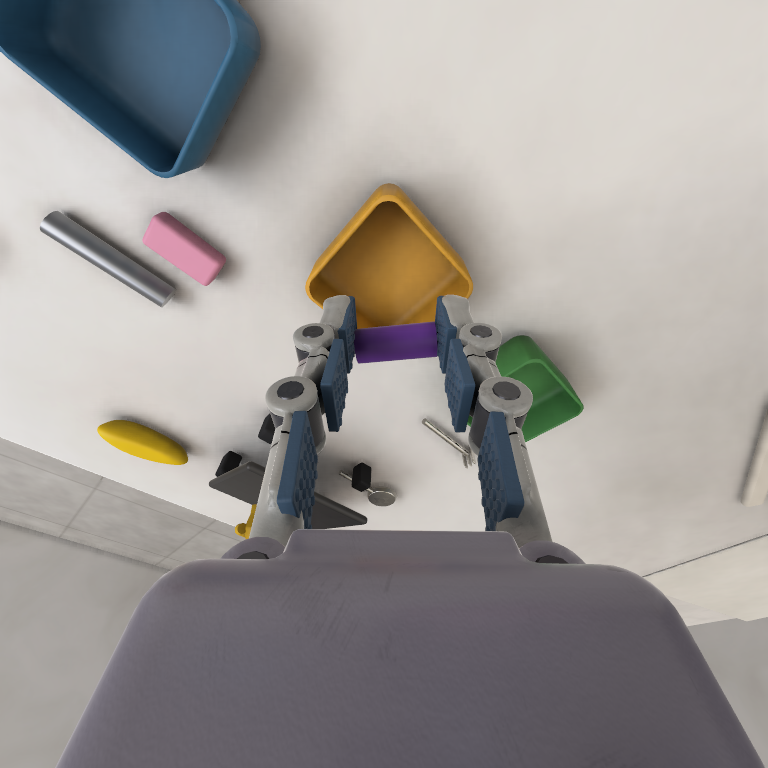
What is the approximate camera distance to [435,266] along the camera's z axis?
216mm

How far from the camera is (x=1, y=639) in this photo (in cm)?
176.7

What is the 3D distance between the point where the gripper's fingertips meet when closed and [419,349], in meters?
0.013

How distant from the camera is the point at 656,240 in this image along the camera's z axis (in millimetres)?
206

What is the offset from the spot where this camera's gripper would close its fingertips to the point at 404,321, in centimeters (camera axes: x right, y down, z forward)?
(1.0, -2.7, 10.1)

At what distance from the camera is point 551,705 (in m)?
0.036

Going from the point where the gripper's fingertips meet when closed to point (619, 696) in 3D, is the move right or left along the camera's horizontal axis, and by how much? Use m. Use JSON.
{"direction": "right", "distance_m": 0.021}

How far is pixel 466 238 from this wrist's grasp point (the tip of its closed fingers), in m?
0.110

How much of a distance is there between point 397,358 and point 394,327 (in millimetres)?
14

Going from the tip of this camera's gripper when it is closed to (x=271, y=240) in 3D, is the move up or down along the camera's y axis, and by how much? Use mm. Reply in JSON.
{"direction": "up", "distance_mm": 72}

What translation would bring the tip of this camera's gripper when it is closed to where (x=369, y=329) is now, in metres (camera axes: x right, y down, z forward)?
(-0.012, -0.006, 0.011)

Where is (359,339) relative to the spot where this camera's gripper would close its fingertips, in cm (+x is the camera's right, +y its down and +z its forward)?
(-1.6, -0.1, 0.8)

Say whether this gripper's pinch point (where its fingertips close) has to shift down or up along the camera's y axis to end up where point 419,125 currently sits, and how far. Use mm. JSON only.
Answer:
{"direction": "up", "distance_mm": 115}

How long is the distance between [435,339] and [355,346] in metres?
0.035

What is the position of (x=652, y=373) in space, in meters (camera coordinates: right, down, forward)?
(0.220, -0.009, 0.274)

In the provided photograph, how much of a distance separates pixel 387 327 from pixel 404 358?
0.016 meters

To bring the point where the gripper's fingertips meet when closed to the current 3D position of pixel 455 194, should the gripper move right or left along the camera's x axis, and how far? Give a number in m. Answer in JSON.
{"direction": "right", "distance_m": 0.036}

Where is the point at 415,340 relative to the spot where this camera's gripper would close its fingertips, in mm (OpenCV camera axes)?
(9, 0, 5)

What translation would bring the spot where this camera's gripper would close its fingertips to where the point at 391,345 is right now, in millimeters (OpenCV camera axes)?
(-2, 2, 6)

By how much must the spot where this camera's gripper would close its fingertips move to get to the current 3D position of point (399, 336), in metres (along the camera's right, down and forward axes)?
(0.002, -0.002, 0.006)
